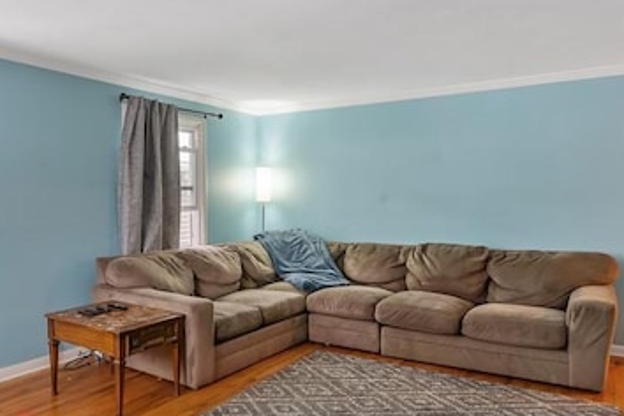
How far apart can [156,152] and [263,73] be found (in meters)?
1.12

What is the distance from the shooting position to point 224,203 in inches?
212

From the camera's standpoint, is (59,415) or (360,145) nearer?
(59,415)

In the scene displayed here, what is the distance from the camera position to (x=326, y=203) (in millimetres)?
5485

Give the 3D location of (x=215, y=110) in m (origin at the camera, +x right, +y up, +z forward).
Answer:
(-1.02, 1.02, 5.20)

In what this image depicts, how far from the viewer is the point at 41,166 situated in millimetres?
3418

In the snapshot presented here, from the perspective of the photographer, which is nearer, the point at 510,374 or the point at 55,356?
the point at 55,356

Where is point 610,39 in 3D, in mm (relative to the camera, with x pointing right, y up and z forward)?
(1862, 1077, 3597)

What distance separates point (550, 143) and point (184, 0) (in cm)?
327

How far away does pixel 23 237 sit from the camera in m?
3.31

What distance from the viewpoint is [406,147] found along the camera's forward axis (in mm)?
5063

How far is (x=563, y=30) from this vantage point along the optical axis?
11.1 feet

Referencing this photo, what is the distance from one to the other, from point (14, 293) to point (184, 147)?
2.19 m

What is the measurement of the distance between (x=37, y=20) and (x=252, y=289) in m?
2.74

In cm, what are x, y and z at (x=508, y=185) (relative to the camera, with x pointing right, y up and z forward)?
(163, 19, 468)

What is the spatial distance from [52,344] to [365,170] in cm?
335

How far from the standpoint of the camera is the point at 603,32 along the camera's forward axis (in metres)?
3.44

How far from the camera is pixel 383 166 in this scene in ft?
17.0

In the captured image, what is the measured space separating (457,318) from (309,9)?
243 centimetres

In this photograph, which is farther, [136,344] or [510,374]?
[510,374]

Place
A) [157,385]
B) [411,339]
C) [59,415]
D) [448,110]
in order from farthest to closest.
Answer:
[448,110], [411,339], [157,385], [59,415]

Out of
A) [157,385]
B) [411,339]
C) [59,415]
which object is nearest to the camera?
[59,415]

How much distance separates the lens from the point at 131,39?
312 cm
